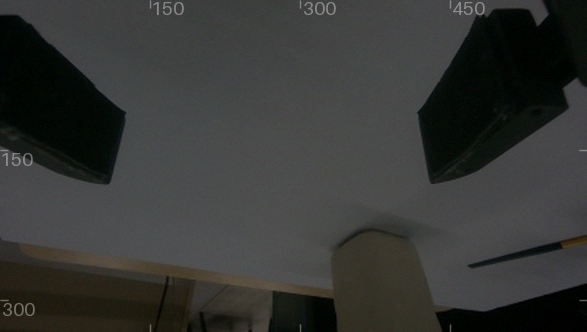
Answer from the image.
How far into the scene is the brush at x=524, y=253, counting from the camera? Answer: 389 millimeters.
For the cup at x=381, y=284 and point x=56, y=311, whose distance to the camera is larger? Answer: Point x=56, y=311.
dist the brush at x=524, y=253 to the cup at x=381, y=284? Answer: 241 millimeters.
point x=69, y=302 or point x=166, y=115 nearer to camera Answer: Point x=166, y=115.
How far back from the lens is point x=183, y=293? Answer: 1468 millimeters.
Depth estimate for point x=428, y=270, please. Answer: 433 millimeters.
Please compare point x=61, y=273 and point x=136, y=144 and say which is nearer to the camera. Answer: Point x=136, y=144.
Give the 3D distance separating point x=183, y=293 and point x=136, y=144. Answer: 1470 millimeters.
